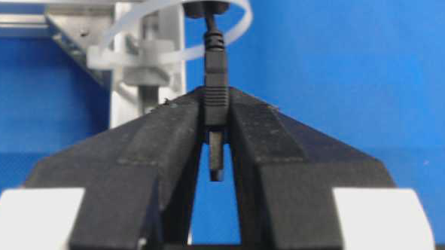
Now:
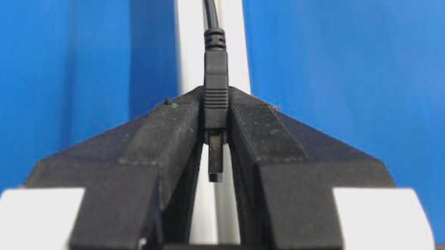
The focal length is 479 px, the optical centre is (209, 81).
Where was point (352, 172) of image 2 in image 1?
on the gripper
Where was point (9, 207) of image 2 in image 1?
on the gripper
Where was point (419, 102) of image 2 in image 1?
out of view
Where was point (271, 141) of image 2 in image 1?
on the gripper
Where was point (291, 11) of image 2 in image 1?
out of view
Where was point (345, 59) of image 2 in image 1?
out of view
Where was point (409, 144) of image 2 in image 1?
out of view
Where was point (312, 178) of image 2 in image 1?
on the gripper
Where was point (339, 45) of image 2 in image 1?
out of view
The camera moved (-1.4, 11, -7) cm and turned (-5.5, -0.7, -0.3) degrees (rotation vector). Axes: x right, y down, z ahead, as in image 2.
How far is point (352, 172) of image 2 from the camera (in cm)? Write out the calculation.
Same point in image 1: it moves with the camera, so can't triangulate
Depth ~ 7.2 cm
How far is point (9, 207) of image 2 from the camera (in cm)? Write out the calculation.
Same point in image 1: it moves with the camera, so can't triangulate
Depth ~ 6.6 cm
